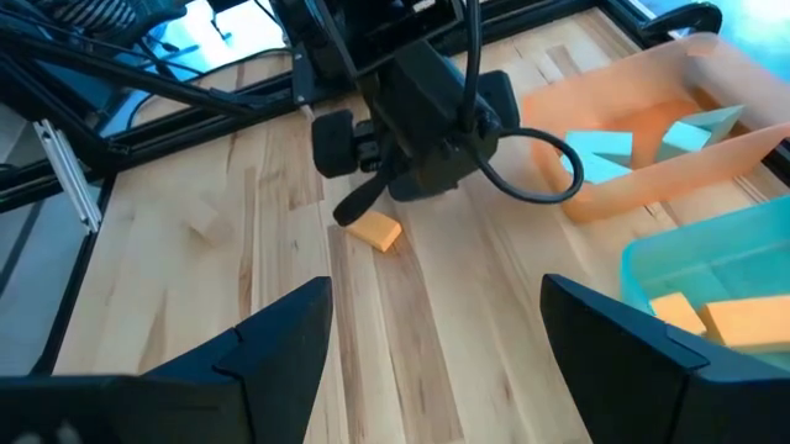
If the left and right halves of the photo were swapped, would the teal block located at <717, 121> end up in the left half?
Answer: Yes
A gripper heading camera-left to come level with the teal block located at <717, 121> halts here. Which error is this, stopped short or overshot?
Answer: Overshot
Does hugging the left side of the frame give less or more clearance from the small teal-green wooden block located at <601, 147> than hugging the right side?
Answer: More
